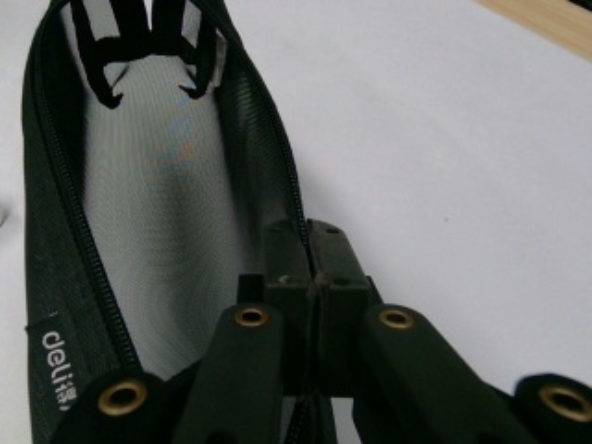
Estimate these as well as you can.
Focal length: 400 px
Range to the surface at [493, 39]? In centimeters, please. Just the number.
30.5
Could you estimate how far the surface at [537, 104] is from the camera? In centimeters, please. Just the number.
27.1
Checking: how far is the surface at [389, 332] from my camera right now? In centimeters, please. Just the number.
6.9
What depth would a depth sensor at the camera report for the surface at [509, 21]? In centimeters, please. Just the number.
31.7
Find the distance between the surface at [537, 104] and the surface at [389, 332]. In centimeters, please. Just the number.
26.3
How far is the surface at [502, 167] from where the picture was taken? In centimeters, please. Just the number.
24.3
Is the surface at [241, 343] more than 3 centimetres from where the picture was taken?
Yes.
